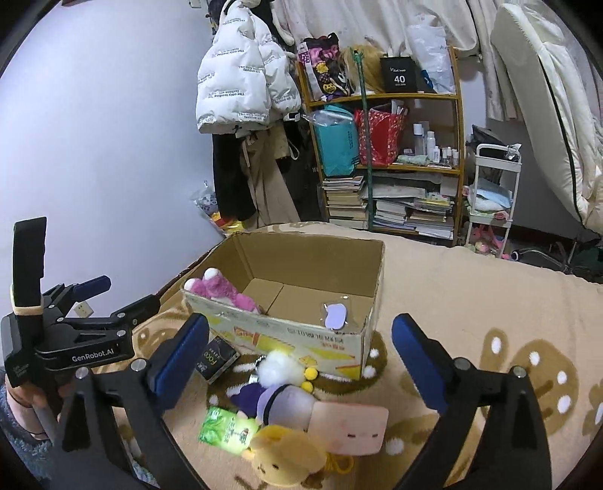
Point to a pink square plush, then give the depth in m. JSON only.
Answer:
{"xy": [348, 426], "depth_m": 0.161}

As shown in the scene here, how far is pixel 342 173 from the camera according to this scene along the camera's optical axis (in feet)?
3.363

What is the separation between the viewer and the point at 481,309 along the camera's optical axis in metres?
0.278

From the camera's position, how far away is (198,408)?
0.802 ft

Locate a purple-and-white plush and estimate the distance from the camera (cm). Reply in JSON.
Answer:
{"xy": [279, 405], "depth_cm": 19.9}

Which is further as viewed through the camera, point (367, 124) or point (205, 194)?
point (205, 194)

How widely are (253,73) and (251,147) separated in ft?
1.226

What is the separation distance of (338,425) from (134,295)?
1.240m

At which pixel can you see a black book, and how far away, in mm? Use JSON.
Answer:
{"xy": [216, 358], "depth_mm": 289}

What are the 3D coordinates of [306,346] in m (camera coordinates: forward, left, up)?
(0.231, -0.006, -0.102)

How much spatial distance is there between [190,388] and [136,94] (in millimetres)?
1278

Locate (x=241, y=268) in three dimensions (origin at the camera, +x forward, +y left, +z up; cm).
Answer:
(41.0, 10.6, -3.3)

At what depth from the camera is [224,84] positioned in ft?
2.196

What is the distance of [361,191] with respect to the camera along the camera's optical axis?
1.083 metres

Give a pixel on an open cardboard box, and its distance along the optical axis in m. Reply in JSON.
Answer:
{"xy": [286, 331], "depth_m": 0.224}

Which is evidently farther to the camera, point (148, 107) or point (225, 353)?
point (148, 107)

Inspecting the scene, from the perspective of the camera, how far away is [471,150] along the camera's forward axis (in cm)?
64.5

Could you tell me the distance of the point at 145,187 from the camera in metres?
0.953

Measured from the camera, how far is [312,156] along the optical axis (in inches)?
46.22

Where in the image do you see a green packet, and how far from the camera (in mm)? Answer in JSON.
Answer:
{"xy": [228, 429], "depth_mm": 198}

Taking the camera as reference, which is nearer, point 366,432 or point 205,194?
point 366,432

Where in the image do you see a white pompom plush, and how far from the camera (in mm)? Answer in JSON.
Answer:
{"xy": [281, 369], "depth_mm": 244}

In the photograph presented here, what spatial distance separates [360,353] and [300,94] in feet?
3.464
